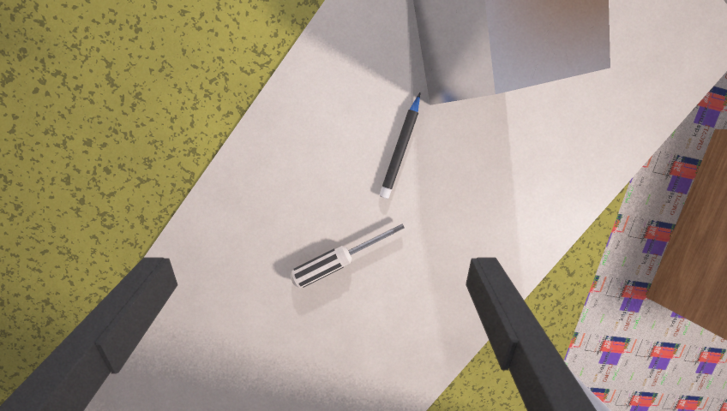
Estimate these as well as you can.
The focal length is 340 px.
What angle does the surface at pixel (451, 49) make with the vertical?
0°
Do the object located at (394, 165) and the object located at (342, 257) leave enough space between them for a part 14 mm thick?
yep
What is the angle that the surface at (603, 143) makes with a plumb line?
90°
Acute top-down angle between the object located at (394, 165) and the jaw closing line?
72°
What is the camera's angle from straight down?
15°
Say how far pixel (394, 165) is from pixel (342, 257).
87 mm
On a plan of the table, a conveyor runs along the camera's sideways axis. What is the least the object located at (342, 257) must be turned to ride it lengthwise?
26°
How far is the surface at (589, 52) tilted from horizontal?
0°
